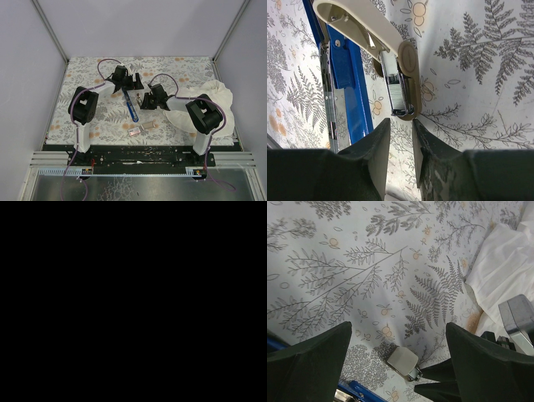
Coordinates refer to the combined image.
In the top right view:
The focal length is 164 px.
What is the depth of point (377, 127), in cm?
11.8
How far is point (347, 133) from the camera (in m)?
0.169
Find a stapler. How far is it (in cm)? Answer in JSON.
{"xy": [348, 71], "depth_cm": 16.1}
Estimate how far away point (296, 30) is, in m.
0.217
